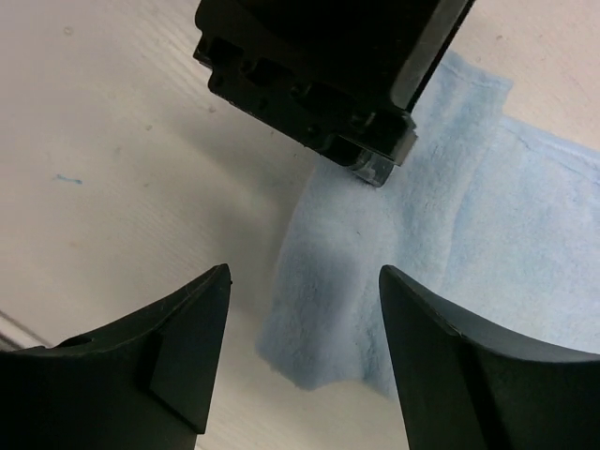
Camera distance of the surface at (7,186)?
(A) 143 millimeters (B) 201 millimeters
B
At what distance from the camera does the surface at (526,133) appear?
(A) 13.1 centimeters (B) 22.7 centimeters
B
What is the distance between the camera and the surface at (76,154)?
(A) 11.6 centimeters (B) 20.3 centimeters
B
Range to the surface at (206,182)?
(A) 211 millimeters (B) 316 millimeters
A
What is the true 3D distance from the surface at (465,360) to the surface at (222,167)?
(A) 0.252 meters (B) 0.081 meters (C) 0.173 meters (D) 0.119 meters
C
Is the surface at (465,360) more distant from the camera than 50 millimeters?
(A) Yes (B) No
A
